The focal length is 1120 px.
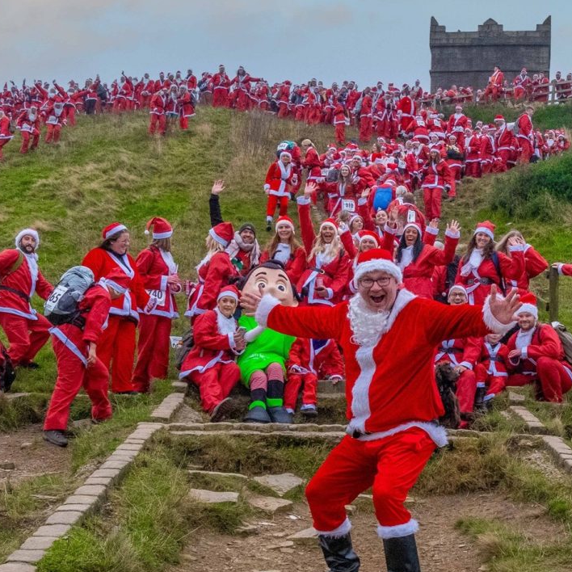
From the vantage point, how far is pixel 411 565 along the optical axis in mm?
5765

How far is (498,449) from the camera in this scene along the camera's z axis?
8558 mm

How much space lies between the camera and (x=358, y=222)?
13.7 metres

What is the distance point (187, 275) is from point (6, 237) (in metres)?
5.15

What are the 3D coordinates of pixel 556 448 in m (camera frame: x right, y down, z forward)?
(2.11, 1.27, 8.74)

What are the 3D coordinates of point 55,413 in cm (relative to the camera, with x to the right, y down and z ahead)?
(-209, 115, 1015)

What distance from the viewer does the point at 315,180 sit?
70.7 ft

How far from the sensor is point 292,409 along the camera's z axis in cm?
1037

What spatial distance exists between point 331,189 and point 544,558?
1533 cm

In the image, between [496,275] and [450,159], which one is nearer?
[496,275]

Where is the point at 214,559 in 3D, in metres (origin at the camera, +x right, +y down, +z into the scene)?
(-0.43, 1.66, 6.81)

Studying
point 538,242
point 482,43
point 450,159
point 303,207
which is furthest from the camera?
point 482,43

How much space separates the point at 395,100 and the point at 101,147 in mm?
9330

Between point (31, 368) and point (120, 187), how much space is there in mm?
12312

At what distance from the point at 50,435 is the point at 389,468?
513 cm

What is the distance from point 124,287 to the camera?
1114 cm

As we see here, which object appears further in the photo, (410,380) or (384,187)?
(384,187)

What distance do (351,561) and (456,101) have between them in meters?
35.2

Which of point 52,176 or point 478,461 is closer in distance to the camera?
point 478,461

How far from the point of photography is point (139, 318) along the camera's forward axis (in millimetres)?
11741

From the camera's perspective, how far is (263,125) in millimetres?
30755

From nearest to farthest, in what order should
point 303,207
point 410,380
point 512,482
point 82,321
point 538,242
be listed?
point 410,380 < point 512,482 < point 82,321 < point 303,207 < point 538,242

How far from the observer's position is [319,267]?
12.2 meters
